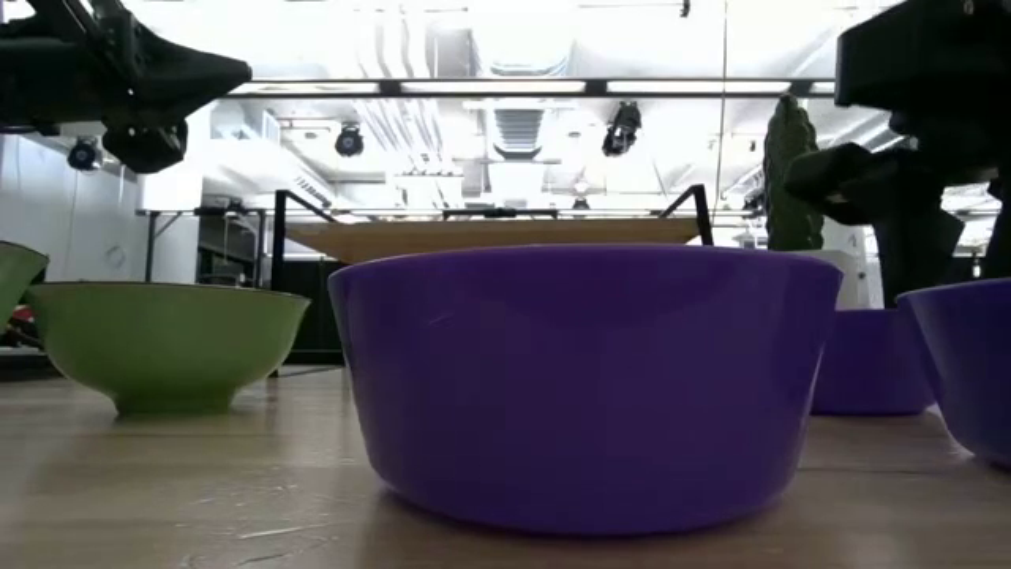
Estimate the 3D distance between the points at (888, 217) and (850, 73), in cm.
7.6
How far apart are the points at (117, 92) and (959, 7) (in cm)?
47.8
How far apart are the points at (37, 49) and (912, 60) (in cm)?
49.4
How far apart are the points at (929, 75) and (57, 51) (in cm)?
49.4
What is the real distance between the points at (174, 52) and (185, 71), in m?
0.02
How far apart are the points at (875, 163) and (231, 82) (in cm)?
43.3
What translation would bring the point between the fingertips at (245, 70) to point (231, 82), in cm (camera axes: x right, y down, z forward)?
-0.9, 1.1, -0.4
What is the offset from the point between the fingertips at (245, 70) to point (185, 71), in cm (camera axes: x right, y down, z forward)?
-2.9, 1.3, -2.8
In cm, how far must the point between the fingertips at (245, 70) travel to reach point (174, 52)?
4.7
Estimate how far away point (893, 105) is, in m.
0.24
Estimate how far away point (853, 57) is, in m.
0.23
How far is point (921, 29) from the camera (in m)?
0.20
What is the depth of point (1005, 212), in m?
0.21
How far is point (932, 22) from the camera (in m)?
0.20
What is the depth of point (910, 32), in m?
0.20
